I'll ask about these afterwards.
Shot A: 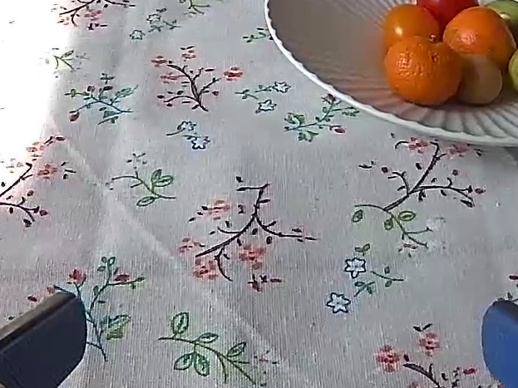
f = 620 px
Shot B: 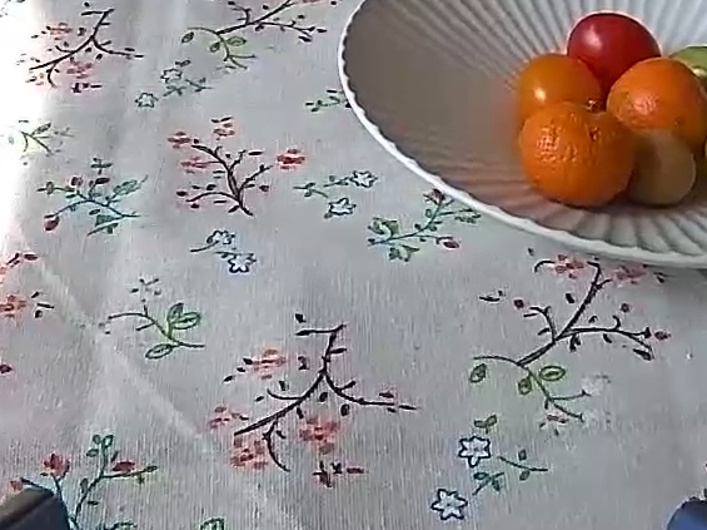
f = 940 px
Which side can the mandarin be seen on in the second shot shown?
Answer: right
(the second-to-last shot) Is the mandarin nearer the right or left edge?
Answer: right
